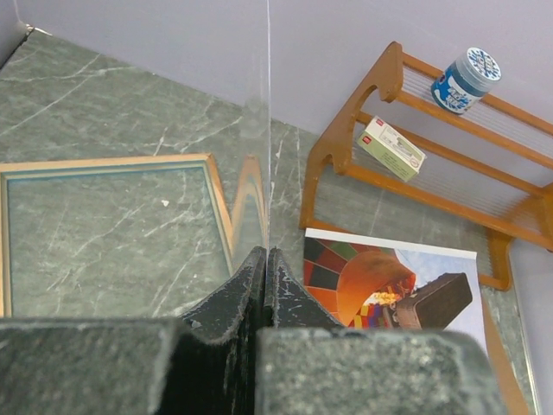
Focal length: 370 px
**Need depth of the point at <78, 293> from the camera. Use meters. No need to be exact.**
0.53 m

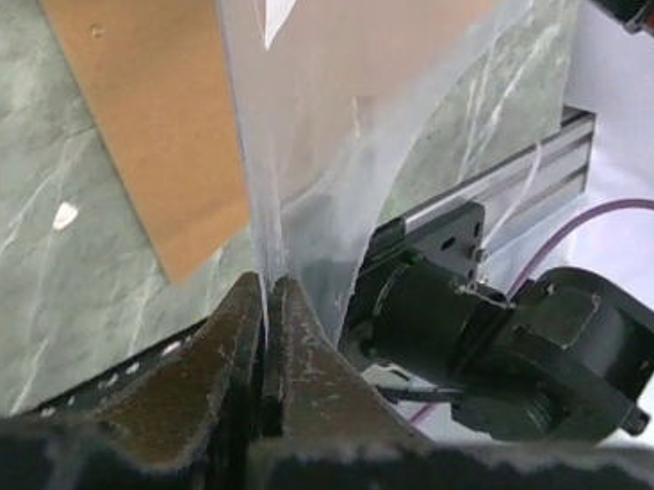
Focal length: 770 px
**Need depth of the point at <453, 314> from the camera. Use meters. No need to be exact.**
0.41 m

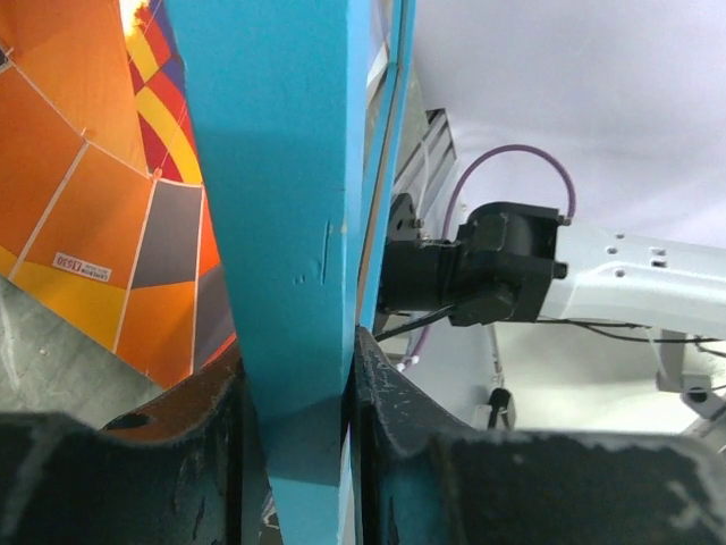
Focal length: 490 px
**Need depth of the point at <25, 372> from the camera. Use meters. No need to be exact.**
0.18 m

